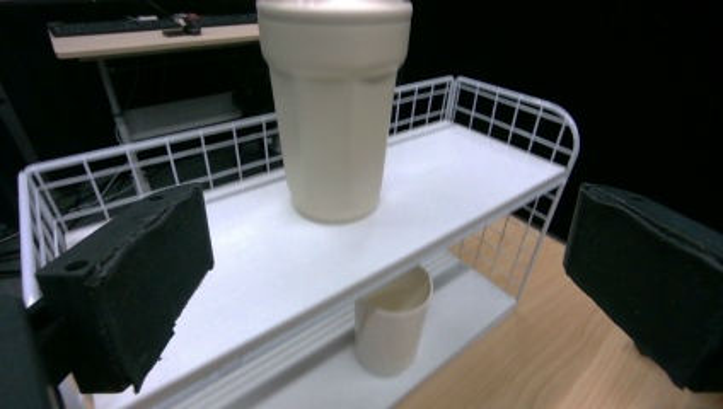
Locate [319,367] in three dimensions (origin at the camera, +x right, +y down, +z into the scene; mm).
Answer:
(-42, 164, 372)

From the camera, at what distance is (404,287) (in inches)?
14.05

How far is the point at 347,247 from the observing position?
0.25m

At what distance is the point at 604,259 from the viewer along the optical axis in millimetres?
77

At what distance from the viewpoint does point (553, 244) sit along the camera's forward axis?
579 mm

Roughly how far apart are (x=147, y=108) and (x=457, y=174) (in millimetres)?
1884

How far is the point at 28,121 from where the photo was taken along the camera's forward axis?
5.257 ft

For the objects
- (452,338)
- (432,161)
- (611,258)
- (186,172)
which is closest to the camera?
(611,258)

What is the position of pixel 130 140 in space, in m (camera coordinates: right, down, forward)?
(-1.094, -0.305, 1.739)

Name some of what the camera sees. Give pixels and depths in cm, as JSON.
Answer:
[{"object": "tumbler", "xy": [336, 111], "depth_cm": 22.2}, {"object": "rack", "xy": [478, 171], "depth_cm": 34.1}]

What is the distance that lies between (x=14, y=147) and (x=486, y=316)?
216.5 cm

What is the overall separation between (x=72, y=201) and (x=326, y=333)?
6.258 ft

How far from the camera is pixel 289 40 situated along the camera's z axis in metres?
0.20

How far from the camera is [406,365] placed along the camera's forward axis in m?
0.36

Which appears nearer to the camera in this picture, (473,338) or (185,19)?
(473,338)

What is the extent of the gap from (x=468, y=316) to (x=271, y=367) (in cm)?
22.6

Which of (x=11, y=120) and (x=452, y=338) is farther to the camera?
(x=11, y=120)

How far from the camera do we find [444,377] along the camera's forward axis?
1.266 ft
